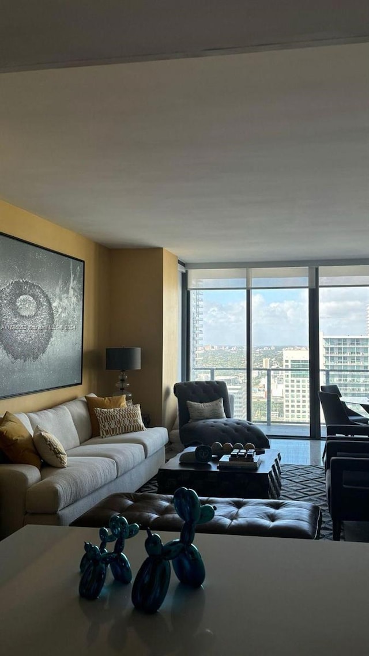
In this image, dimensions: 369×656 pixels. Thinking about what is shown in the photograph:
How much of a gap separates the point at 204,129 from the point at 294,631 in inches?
108

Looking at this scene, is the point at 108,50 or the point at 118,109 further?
the point at 118,109

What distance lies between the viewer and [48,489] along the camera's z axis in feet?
12.3

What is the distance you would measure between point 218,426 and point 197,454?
6.55ft

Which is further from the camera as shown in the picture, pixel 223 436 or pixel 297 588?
pixel 223 436

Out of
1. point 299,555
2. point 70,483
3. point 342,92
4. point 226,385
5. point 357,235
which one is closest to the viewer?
point 299,555

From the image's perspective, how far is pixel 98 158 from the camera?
373 cm

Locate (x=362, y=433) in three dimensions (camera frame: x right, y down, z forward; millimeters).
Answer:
(1702, 1003, 5496)

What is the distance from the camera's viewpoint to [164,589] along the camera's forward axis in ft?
3.66

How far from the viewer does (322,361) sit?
8.34m

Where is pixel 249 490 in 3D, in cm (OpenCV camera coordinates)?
(50, 126, 445)

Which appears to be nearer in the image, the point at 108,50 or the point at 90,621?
the point at 90,621

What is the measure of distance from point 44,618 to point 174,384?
6.53 meters

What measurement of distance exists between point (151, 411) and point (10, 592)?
624 cm

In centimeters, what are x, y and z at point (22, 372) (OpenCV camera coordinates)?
(-145, 40, 514)

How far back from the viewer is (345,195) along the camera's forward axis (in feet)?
15.1

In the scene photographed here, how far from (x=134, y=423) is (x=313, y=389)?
132 inches

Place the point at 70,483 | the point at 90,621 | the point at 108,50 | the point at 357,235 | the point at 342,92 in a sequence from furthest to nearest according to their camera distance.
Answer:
the point at 357,235
the point at 70,483
the point at 342,92
the point at 108,50
the point at 90,621

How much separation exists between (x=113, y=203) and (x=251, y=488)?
2611 millimetres

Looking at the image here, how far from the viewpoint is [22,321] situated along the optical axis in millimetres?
5098

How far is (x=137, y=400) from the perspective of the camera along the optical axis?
7.41m

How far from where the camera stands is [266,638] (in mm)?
983

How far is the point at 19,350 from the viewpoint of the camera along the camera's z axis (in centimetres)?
508
